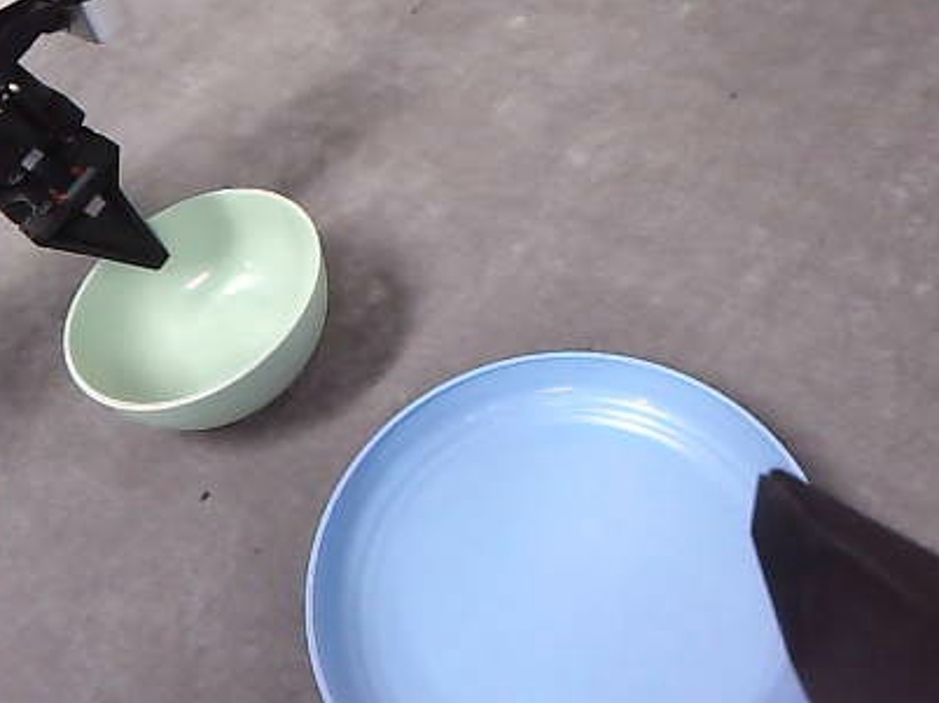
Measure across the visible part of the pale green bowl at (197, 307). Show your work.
Actual size: about 13.5 cm
Edge pixels: (101, 403), (312, 222)
Apparent size = sqrt((312 - 101)^2 + (403 - 222)^2) = 278 px
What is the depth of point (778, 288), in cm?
48.5
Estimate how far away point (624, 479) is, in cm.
43.7
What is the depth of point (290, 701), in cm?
41.8
